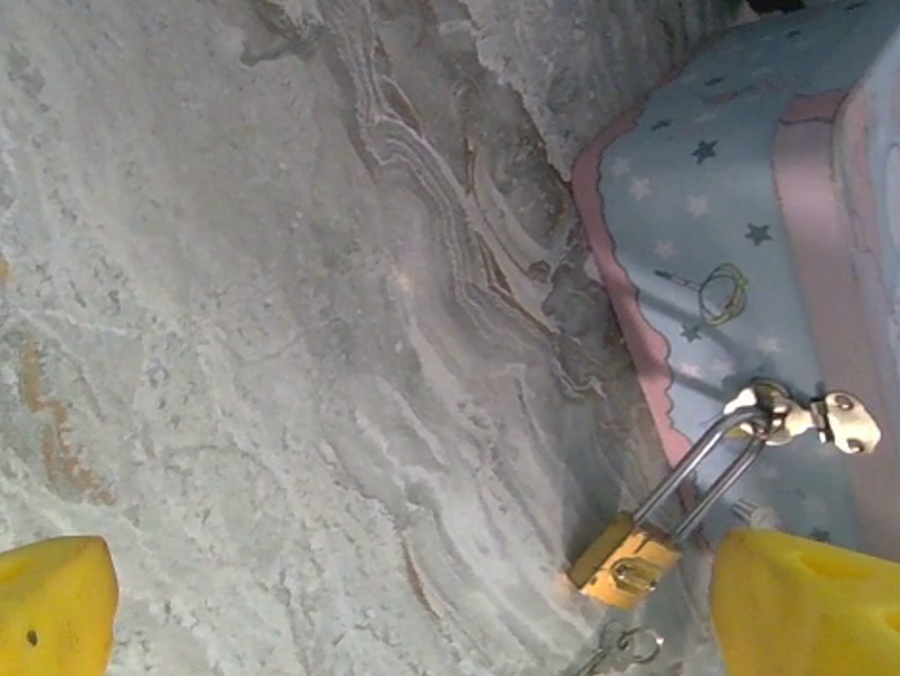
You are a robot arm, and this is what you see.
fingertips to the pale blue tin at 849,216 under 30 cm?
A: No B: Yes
B: Yes
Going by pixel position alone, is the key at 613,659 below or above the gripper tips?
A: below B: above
A: below
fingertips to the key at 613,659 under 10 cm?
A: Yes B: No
B: No
